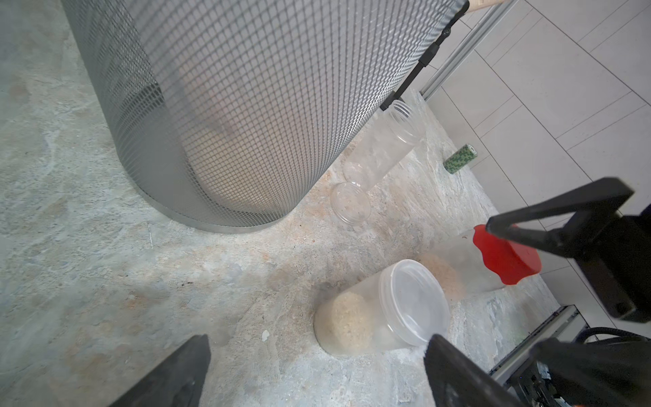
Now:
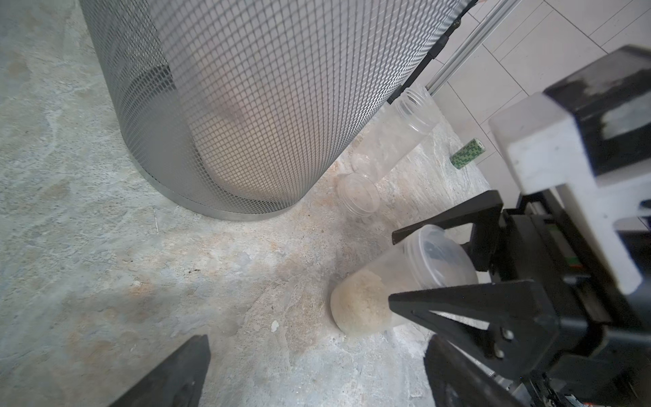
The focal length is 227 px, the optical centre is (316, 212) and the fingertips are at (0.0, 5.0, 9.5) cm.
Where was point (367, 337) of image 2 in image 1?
[356, 347]
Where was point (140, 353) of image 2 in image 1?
[134, 365]
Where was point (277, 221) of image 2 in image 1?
[269, 232]
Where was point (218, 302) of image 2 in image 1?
[210, 314]
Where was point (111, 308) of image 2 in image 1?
[107, 321]
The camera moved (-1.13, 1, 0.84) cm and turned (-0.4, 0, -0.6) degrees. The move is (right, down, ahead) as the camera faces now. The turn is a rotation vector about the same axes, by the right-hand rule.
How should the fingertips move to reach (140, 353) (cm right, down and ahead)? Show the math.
Same point in image 1: (134, 365)
Lens distortion: small
Corrected for the turn = (134, 365) rotated by (0.4, 0, 0.6) degrees = (133, 361)
Shift in y = 361 - 353 = 8 px, too small to triangulate
Depth by eye: about 15.5 cm
Right of the camera: about -12.0 cm
Down from the camera: about 9.0 cm
Offset = (right, down, depth) - fingertips = (-12.0, 9.0, 15.5) - (0.0, 5.0, 9.5) = (-12.0, 4.0, 6.0) cm
Between the fingers? no
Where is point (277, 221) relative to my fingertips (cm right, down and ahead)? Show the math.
Same point in image 1: (269, 232)
Lens distortion: small
Corrected for the turn = (269, 232) rotated by (0.4, 0, 0.6) degrees = (269, 230)
Shift in y = 230 - 221 = 9 px, too small to triangulate
Depth by eye: about 25.2 cm
Right of the camera = (x - centre x) * depth / focal length = (277 - 316) * 25.2 / 227 = -4.3 cm
Down from the camera = (y - centre y) * depth / focal length = (221 - 212) * 25.2 / 227 = 1.0 cm
Offset = (right, down, depth) - fingertips = (-4.3, 1.0, 25.2) - (0.0, 5.0, 9.5) = (-4.3, -4.0, 15.7) cm
Between the fingers? no
